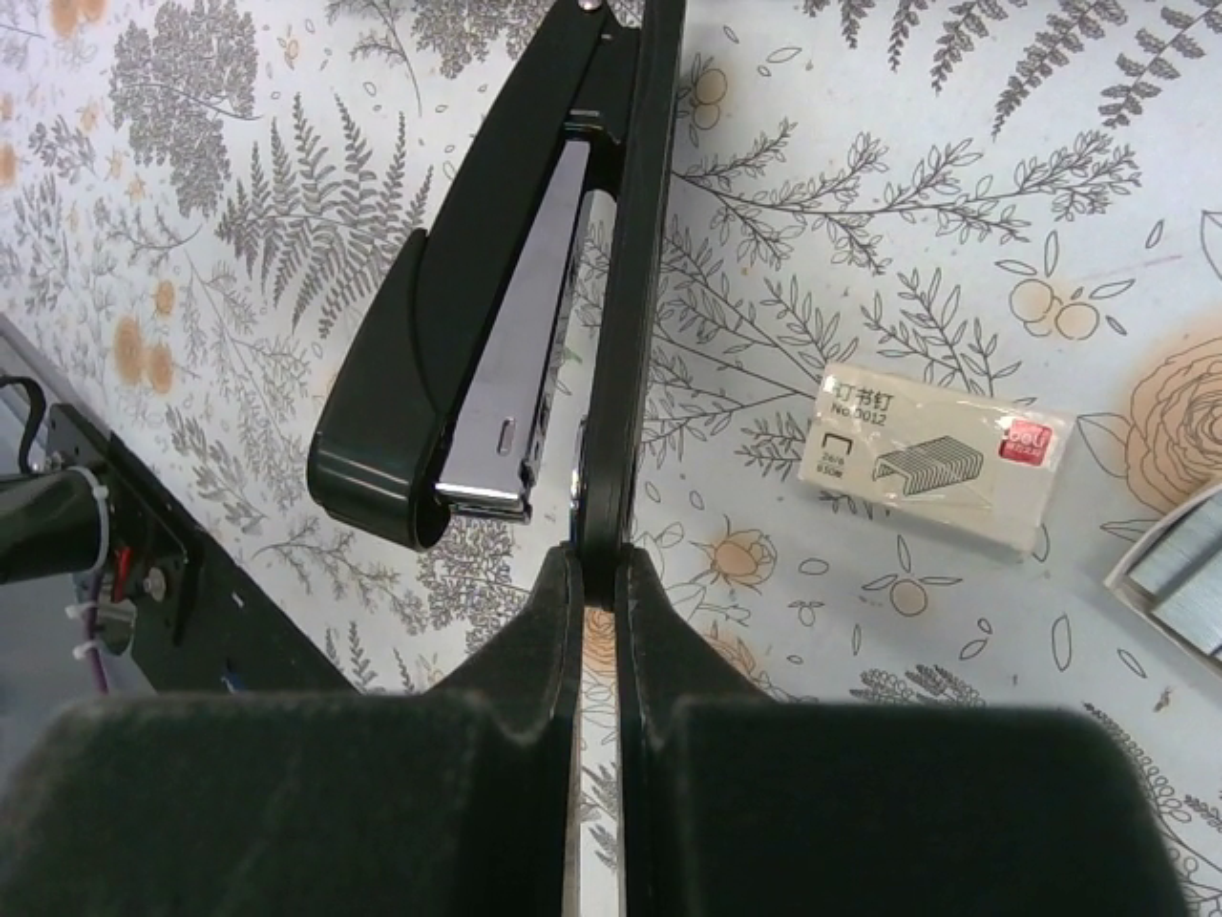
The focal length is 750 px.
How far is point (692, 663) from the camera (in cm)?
8.6
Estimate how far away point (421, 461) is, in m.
0.14
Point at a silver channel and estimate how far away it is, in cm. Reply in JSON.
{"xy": [489, 469], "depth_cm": 14.3}
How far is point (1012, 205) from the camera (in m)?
0.17
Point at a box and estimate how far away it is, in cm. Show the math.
Position in the image: (969, 463)
Edge pixels: (816, 411), (1053, 487)
Span in the image = √((1053 − 816)² + (487 − 411)²) = 249 px
True span ≈ 5.3 cm
Depth = focal length × true span / span in the image = 750 × 5.3 / 249 = 16.0 cm
